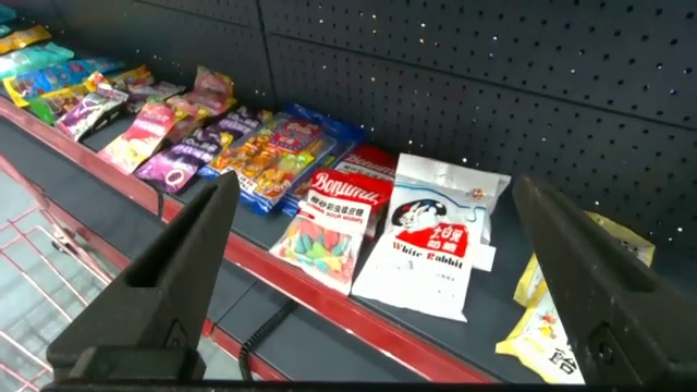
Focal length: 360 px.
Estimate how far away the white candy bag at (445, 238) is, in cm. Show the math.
Actual size: about 14.0 cm
Edges: (385, 224), (494, 251)
Size in the image = sqrt((494 - 385)^2 + (251 - 224)^2) = 112 px
Distance = focal length * actual size / size in the image = 360 * 14.0 / 112 = 45.0 cm
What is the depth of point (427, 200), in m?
0.48
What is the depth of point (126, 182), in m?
0.62
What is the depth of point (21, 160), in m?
1.28
